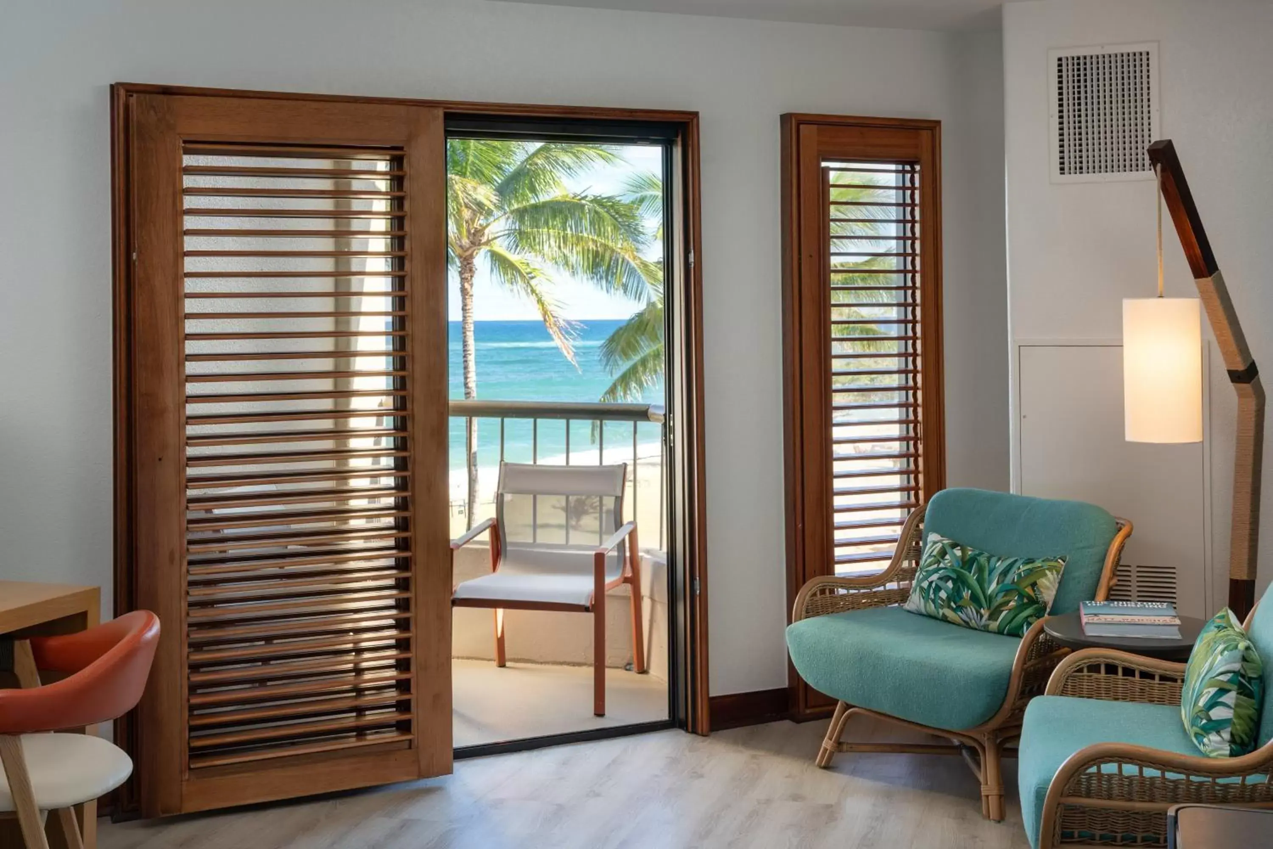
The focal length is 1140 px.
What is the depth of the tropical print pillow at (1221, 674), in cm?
237.9
